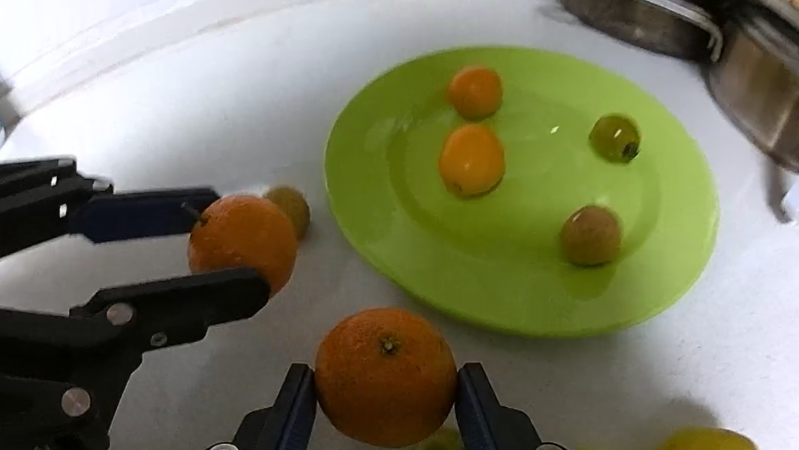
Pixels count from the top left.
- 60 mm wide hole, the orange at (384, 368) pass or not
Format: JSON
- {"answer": true}
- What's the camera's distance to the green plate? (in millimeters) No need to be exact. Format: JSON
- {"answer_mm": 184}
